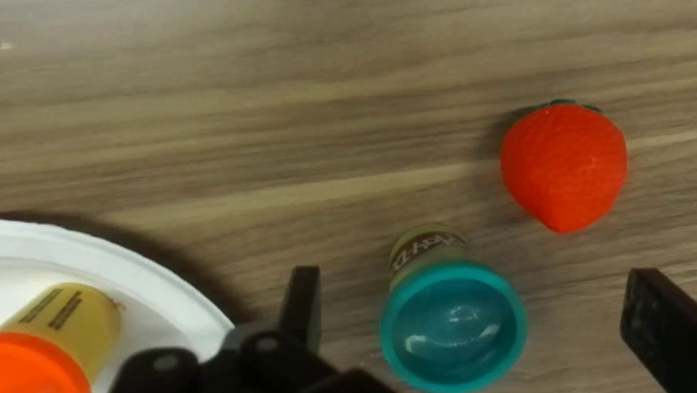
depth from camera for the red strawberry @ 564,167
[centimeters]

Around 18.8 cm.

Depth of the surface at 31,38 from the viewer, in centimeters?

Close to 21.5 cm.

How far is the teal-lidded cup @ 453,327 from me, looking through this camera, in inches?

The camera is 7.8 in from the teal-lidded cup @ 453,327.

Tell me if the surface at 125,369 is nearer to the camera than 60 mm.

no

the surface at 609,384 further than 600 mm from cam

no

